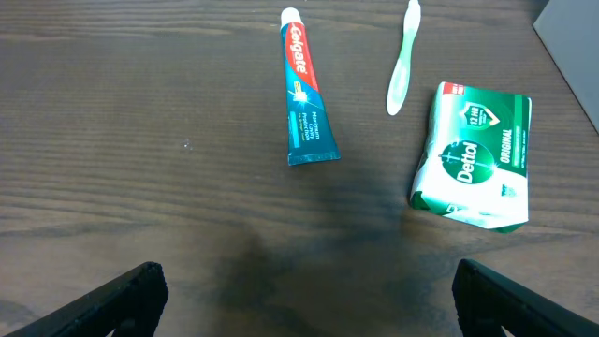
Sweeping your eyes across from the left edge, would the toothbrush near column 400, row 79 be seen after or before the midpoint?
a: before
b: after
=> b
Which side of the photo is the toothbrush near column 400, row 79 on, right or left?
a: left
b: right
=> b
